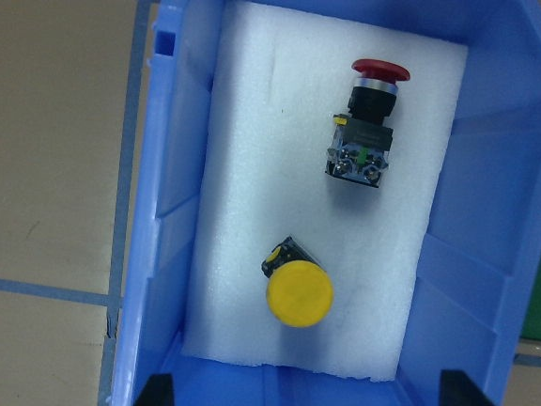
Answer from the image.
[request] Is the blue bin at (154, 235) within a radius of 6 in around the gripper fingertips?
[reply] Yes
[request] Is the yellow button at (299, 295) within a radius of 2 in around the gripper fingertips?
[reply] No
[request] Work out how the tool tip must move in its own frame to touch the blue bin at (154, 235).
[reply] 2.7 in left, then 1.9 in up, then 2.3 in forward
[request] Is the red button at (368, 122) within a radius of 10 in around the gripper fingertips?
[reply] Yes
